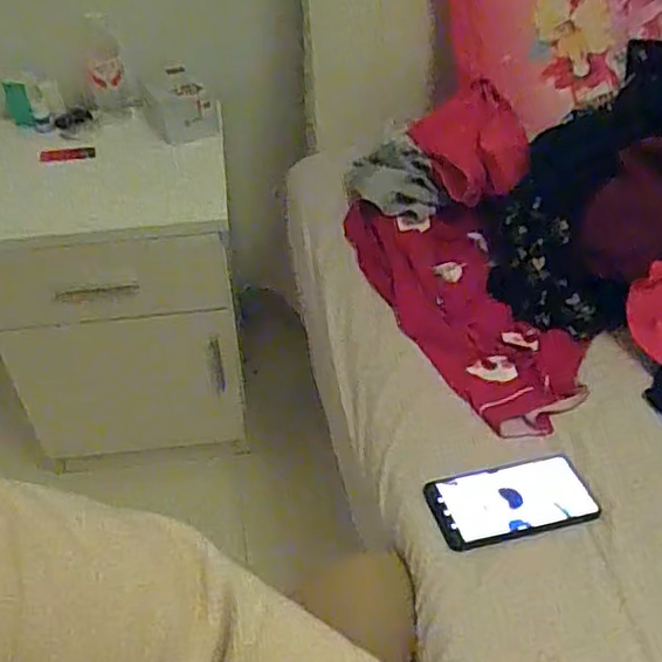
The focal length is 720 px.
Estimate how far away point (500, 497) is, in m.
0.704
